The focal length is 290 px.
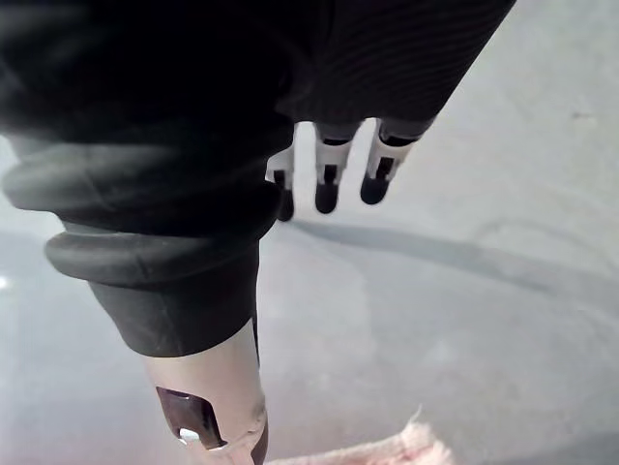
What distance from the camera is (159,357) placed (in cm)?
6.6

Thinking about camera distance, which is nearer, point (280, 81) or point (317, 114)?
point (280, 81)

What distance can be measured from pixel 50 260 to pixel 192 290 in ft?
0.09

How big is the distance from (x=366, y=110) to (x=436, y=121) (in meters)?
0.17

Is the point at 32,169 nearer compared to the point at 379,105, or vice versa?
the point at 32,169

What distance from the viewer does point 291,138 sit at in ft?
0.20

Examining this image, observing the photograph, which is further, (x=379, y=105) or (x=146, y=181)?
(x=379, y=105)

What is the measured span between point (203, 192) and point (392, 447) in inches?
6.99

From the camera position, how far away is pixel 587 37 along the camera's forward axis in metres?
0.30

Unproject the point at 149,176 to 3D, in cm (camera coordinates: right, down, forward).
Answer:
(-2.4, -1.1, 4.6)

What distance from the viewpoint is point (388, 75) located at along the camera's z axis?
6.6 cm

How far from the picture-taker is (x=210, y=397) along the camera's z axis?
74mm

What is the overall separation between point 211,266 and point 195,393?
0.04m

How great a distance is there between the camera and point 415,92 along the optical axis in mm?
75

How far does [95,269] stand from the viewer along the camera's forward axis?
0.05 m

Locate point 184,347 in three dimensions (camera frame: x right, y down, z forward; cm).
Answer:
(-2.6, 2.3, 6.5)

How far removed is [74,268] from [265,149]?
41 millimetres

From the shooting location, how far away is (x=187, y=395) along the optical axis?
0.235ft

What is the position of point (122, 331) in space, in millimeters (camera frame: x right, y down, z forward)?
(-40, 19, 65)

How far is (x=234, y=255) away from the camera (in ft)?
0.20
